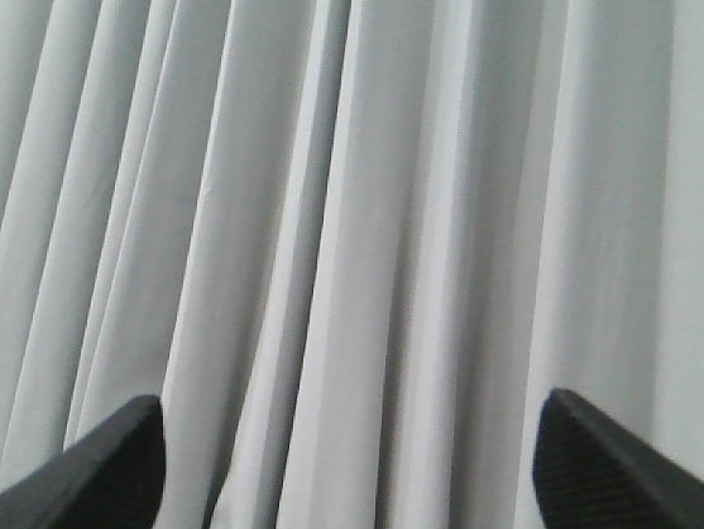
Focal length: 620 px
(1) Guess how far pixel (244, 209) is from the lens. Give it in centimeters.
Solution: 72.4 cm
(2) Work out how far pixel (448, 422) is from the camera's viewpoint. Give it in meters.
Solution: 0.576 m
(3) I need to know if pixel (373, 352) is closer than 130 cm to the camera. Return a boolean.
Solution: True
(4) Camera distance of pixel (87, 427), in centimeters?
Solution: 71.8 cm
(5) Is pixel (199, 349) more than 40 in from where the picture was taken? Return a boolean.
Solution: False
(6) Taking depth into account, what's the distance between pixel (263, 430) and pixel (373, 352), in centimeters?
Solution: 13.9 cm
